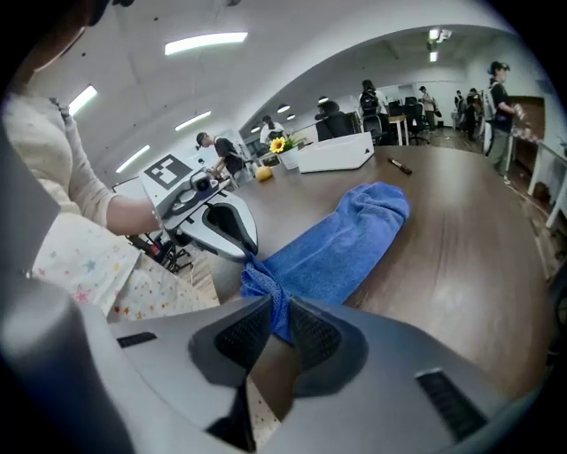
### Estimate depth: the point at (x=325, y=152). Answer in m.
around 0.399 meters

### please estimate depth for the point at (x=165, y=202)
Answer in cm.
around 13.5 centimeters

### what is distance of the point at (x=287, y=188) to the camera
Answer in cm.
around 46.1 centimeters

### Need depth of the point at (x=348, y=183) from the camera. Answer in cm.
around 31.4 centimeters

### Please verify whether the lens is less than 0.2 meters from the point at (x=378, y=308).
yes

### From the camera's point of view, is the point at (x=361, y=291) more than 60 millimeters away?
yes

